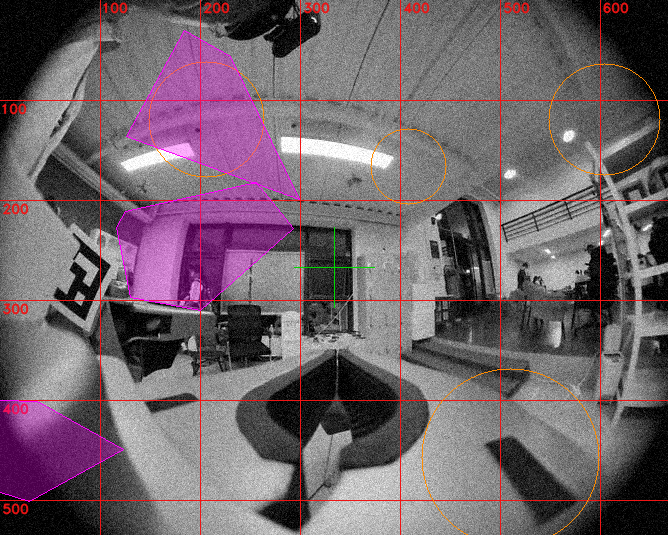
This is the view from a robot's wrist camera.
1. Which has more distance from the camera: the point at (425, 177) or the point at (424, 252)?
The point at (424, 252).
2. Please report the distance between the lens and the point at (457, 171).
187 cm.
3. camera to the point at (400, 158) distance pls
181 cm.
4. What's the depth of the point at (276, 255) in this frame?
299 cm.
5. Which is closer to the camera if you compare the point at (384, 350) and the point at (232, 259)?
The point at (384, 350).
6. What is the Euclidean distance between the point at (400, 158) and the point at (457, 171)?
103 cm.
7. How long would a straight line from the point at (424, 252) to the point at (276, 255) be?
335 cm.
